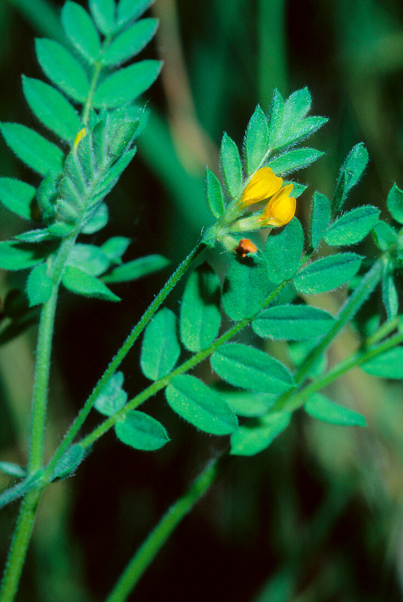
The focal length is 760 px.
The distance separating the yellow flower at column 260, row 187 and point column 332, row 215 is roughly 1.0 centimetres.
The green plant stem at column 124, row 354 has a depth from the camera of 8.6 centimetres.
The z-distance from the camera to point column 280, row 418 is 10.5 centimetres.
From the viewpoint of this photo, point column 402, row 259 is 9.1 centimetres away.
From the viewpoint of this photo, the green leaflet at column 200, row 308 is 9.5 centimetres away.
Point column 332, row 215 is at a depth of 8.7 centimetres.
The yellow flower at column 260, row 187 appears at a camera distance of 8.3 centimetres.
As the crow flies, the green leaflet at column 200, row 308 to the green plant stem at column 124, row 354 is 1.3 centimetres.
